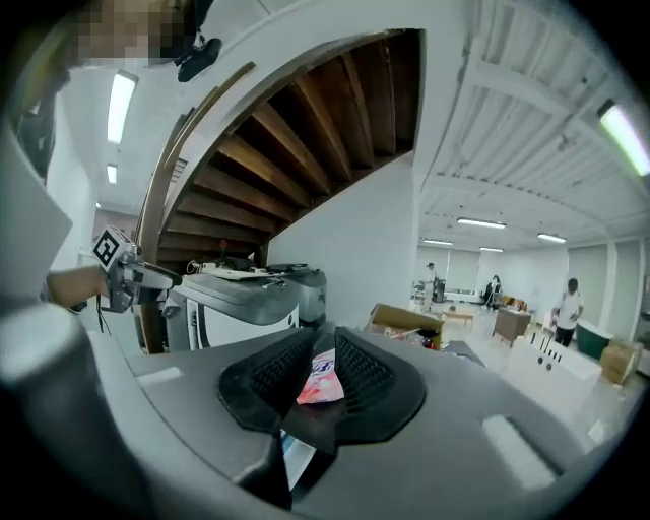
<question>I want to know how far the spot at pixel column 246, row 206 is from the camera. Give it in m. Digits only.</question>
<answer>1.29</answer>
<question>how far is it the spot at pixel column 313, row 307 to the spot at pixel column 214, row 169
Give it in m. Digits only.</question>
<answer>1.31</answer>
<question>the camera and the spot at pixel column 214, row 169 less than 2 m apart? Reply YES or NO.</question>
<answer>YES</answer>
<question>depth from camera for the spot at pixel column 313, row 307
Give it in m. Digits only.</question>
<answer>1.28</answer>
<question>Compared with the spot at pixel column 214, row 226, is the spot at pixel column 458, row 269 closer to the camera? Reply YES or NO.</question>
<answer>NO</answer>
<question>Given 0.9 m, is the spot at pixel column 281, row 237 nearer the camera than that? Reply YES or NO.</question>
<answer>NO</answer>
